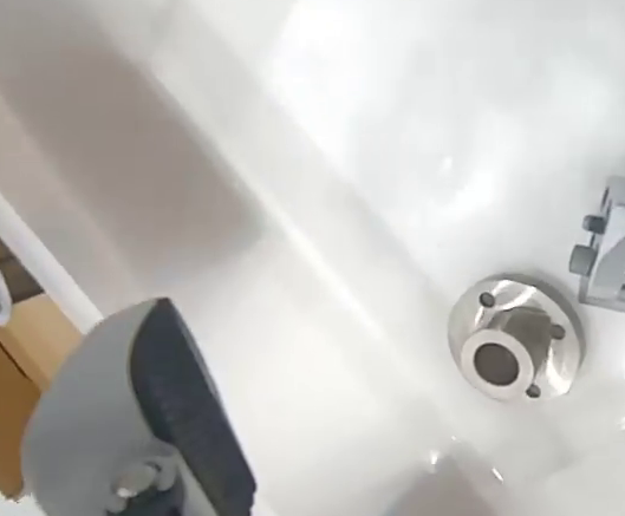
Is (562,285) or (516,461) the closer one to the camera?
(562,285)

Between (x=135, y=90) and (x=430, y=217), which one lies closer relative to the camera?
(x=430, y=217)

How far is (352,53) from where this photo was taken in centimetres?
21.6

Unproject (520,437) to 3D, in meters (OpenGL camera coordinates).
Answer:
(0.087, -0.076, -0.224)

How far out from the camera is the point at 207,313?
0.233 meters

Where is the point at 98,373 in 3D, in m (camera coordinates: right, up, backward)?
(-0.036, -0.020, -0.101)

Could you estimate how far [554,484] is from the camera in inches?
8.62

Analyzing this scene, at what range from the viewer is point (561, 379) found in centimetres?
20.0

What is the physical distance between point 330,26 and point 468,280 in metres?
0.106

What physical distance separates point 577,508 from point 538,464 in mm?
25

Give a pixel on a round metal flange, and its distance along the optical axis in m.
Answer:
[514,335], 0.197 m

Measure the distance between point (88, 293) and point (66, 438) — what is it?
0.436 ft

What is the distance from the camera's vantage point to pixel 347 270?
0.816 feet

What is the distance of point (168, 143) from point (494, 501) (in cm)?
22.0

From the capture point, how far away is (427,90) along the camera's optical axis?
0.666 feet

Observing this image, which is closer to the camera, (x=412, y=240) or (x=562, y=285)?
(x=562, y=285)

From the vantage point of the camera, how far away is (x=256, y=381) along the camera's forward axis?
0.736 feet

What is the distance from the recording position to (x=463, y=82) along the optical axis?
0.194m
